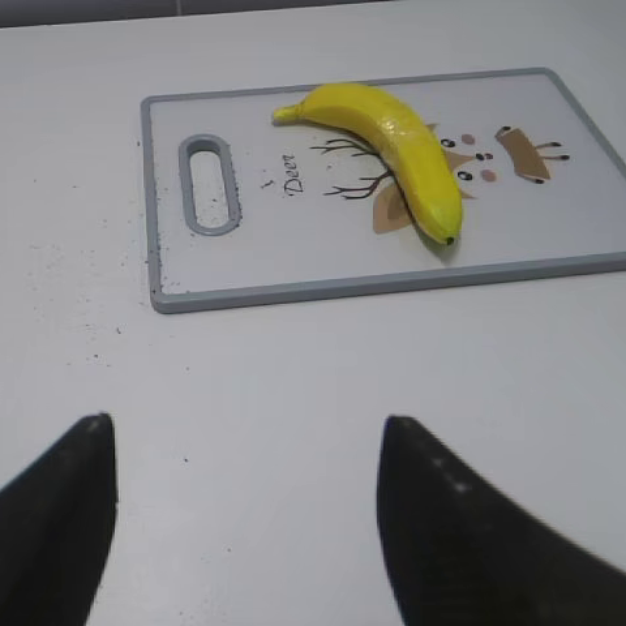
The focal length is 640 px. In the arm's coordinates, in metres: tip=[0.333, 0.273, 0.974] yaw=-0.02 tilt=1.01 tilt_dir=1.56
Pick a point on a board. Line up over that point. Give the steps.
Board: at (337, 254)
Going straight down, the gripper lands: below the picture
Error right in the picture ≈ 0.062 m
Error up in the picture ≈ 0.235 m
Picture right, in the arm's axes = (cos(yaw), sin(yaw)) = (cos(-0.02), sin(-0.02)) = (1.000, -0.020)
Picture up, in the arm's axes = (-sin(yaw), cos(yaw)) = (0.020, 1.000)
Move = error right × picture right + error up × picture up = 0.062 × (1.000, -0.020) + 0.235 × (0.020, 1.000) = (0.067, 0.234) m
Target = tip + move = (0.333, 0.273) + (0.067, 0.234) = (0.400, 0.507) m
Distance to move = √(0.067² + 0.234²) = 0.243 m
Lined up before the move (within 0.02 m)? 0.243 ≥ 0.02, so no
